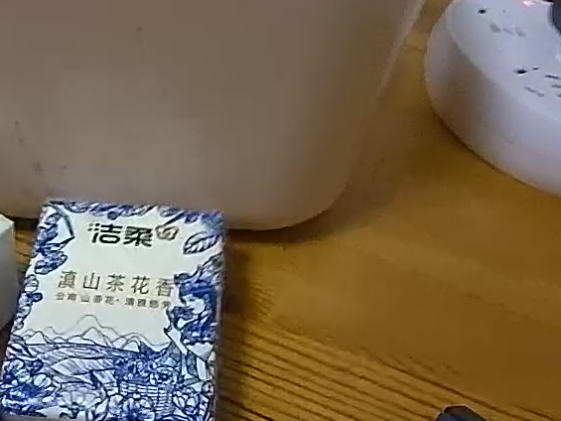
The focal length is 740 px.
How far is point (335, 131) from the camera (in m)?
0.19
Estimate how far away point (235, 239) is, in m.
0.22
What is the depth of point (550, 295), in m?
0.22
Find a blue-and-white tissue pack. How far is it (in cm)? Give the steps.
Pixel: (117, 332)
Endpoints: (11, 323), (222, 340)
Apparent size = sqrt((222 - 11)^2 + (340 - 323)^2) = 212 px
True size: about 4.7 cm
Distance = focal length * true size / apparent size = 740 * 4.7 / 212 = 16.4 cm
